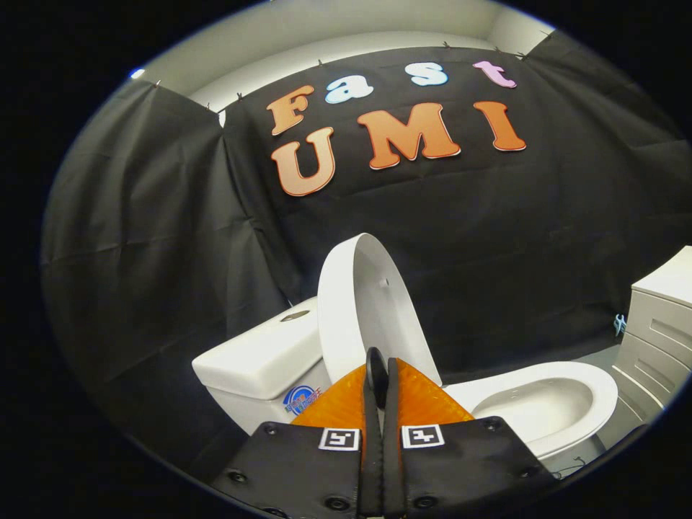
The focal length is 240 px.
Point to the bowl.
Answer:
(537, 407)

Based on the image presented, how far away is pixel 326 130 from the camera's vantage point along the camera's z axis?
1.05 metres

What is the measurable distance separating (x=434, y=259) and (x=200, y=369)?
973mm

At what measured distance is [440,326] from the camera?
104.2 cm

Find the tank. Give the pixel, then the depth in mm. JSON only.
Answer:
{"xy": [259, 360], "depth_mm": 249}

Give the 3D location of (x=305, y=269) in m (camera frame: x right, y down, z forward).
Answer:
(-0.219, 0.058, 1.250)

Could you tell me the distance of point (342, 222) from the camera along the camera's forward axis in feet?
3.65

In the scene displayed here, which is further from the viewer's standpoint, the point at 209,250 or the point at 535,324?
the point at 209,250

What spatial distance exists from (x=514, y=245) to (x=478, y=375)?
0.84m

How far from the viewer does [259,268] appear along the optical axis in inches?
50.77

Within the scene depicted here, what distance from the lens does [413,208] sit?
3.240ft

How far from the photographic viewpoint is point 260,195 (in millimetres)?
1238

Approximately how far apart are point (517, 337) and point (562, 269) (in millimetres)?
468

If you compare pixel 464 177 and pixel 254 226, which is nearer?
pixel 464 177

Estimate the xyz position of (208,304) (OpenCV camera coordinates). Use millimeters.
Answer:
(-712, 248, 1042)

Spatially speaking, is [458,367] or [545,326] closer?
[545,326]

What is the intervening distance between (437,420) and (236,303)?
1277 millimetres

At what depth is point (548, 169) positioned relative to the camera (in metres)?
0.73

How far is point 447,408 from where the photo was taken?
7.8 cm
